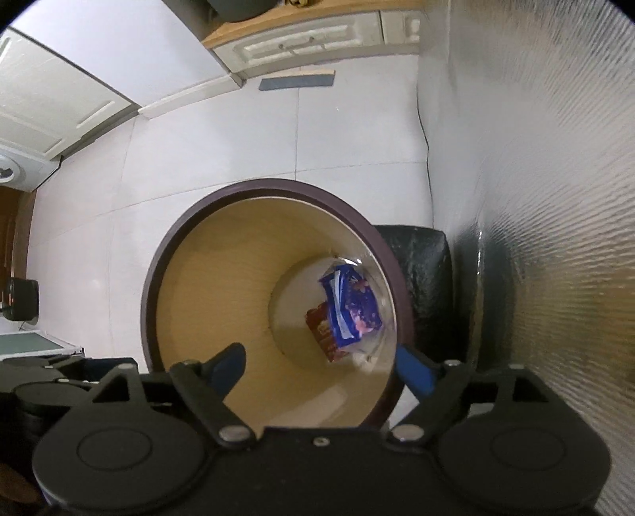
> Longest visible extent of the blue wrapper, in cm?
10.7 cm.
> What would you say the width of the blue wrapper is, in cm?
6.7 cm.
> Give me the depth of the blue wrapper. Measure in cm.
39.4 cm.
